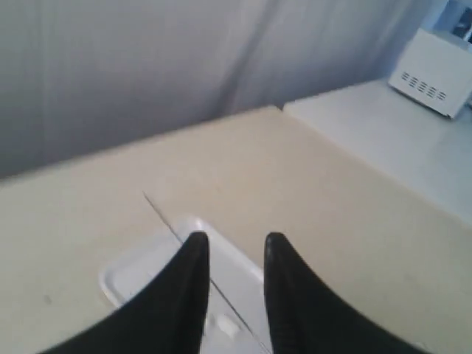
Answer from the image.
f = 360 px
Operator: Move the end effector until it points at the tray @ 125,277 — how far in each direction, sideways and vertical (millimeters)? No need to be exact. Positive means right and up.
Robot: [-144, -238]
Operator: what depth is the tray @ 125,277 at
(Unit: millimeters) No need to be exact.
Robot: 476
